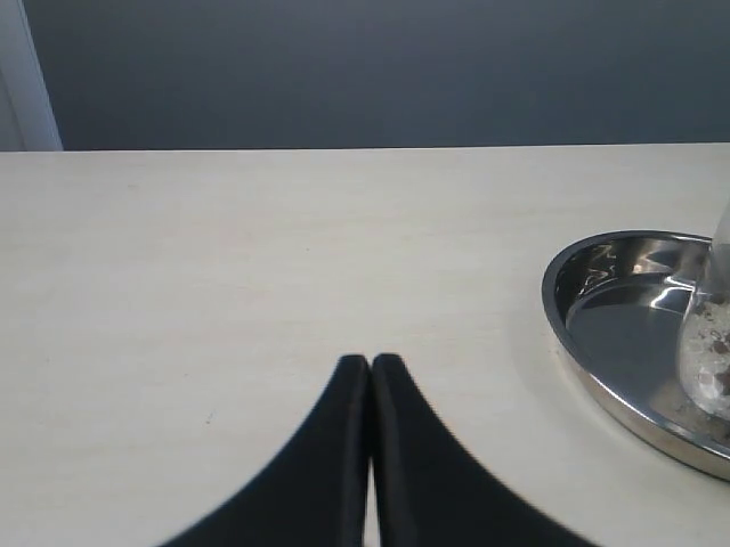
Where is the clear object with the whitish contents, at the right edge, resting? It is resting on the round metal tray.
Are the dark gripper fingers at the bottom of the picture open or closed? Closed, or nearly so
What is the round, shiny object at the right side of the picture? A metal tray
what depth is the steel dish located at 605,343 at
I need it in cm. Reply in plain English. Estimated at 39.7 centimetres.
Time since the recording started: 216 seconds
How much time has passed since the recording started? 216 seconds
